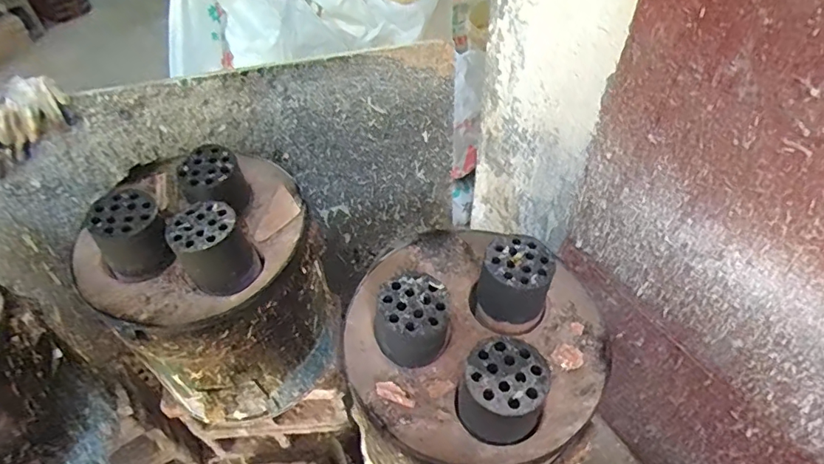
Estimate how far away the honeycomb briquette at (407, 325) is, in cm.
70.9
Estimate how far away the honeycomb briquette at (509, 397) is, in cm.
63.6
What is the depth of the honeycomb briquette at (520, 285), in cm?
74.9
